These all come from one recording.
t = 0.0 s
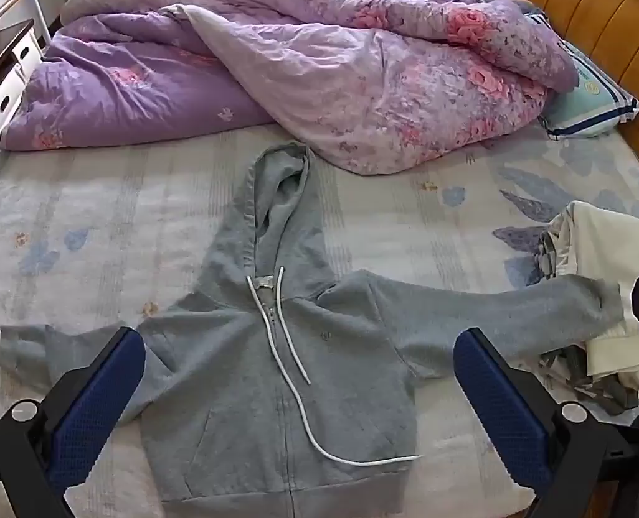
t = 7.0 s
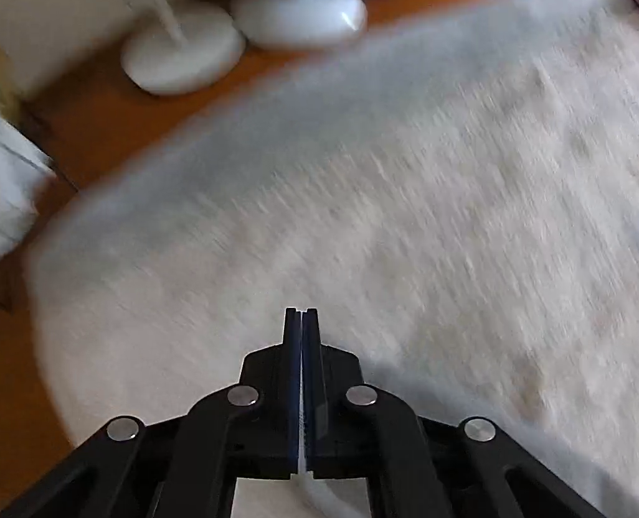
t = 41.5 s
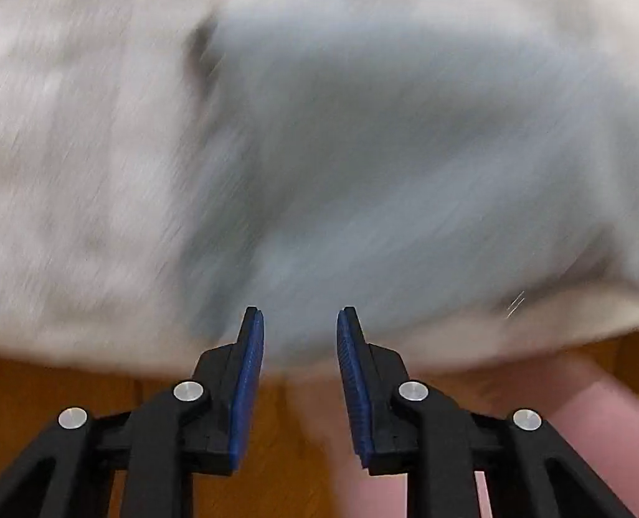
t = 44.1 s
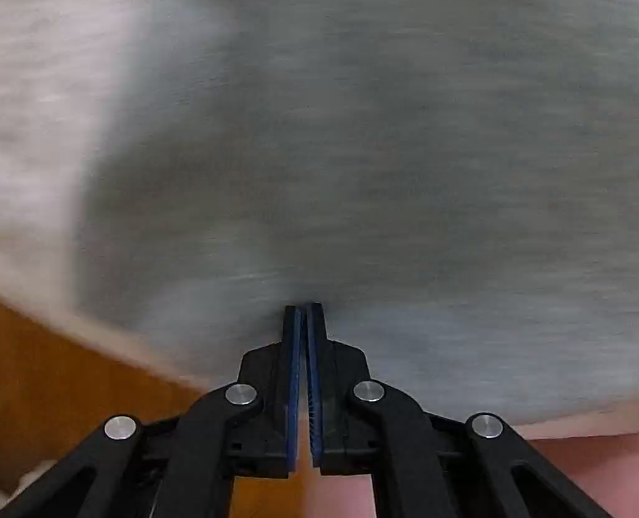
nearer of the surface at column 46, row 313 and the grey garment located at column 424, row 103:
grey garment located at column 424, row 103
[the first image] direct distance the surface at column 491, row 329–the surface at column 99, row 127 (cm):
102.9
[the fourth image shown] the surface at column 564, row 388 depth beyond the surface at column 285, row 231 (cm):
2.2
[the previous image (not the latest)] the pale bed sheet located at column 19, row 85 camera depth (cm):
19.8
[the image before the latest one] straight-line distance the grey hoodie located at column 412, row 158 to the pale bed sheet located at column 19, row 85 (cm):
29.7
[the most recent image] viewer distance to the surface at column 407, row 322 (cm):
13.9
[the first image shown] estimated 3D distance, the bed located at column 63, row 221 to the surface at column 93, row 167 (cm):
17.7
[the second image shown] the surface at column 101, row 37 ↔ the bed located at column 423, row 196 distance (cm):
138.1
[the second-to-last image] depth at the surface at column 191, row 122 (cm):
22.6
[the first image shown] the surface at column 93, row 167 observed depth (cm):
84.5
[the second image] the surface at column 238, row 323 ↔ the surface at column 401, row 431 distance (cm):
25.6
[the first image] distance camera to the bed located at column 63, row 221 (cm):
75.5
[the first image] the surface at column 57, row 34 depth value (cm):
102.6
